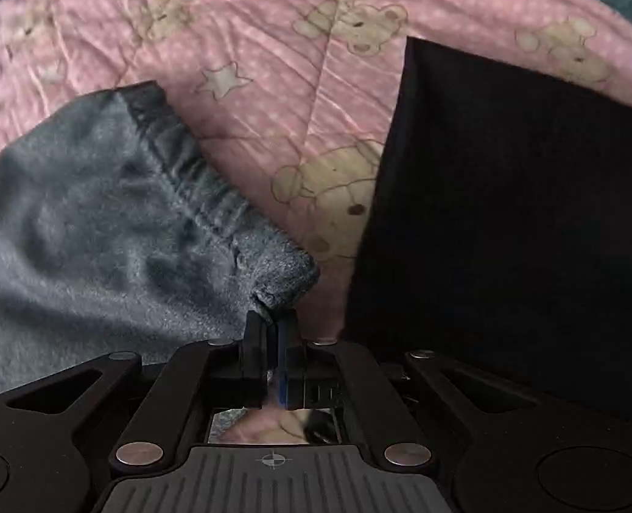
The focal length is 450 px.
**Looking at this photo, what's the depth of the point at (x=299, y=240)?**
~0.201 metres

**Which has the larger distance to the camera, the point at (x=491, y=217) or the point at (x=359, y=22)?**
The point at (x=359, y=22)

**How far into the scene is the point at (x=310, y=227), counting from the camera?**
~0.203 metres

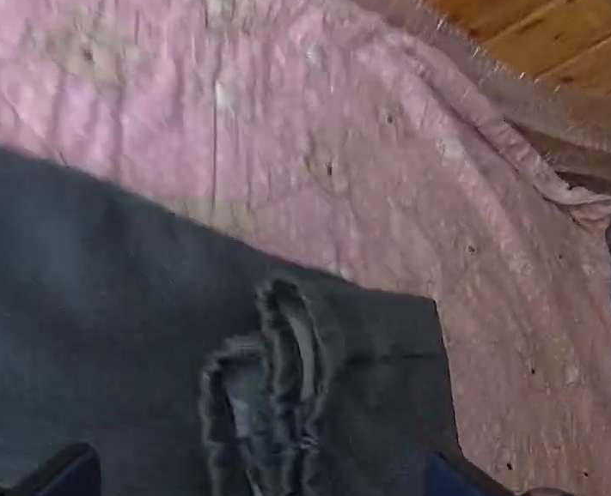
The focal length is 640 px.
**Looking at this photo, what's the depth of the point at (x=548, y=68)?**
~0.649 metres

**Which has the larger distance to the camera, the point at (x=285, y=347) or the point at (x=449, y=17)?**
The point at (x=449, y=17)

**How far into the scene is the point at (x=490, y=145), counting from the camera?**
~0.682 metres

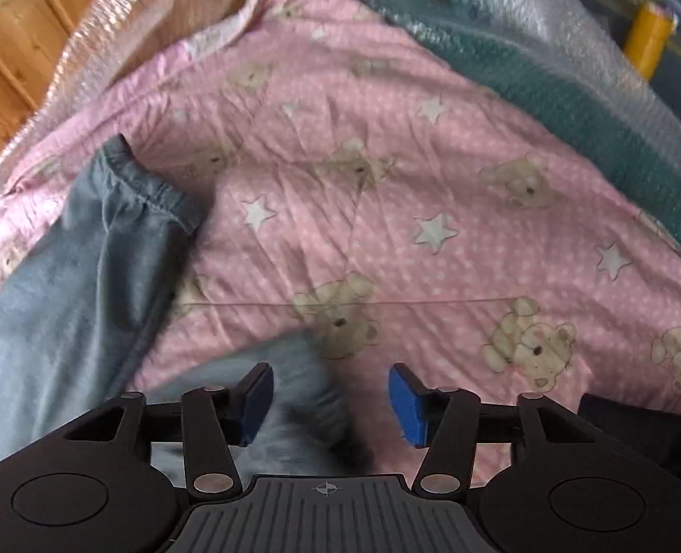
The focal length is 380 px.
**Looking at this photo, what's the depth of the point at (x=405, y=293)?**
~0.260 metres

**Which has the larger distance to the camera, the point at (x=238, y=353) or the point at (x=591, y=59)?**
The point at (x=591, y=59)

**How far into the scene is the point at (x=306, y=45), counting from the camera?**
~0.387 metres

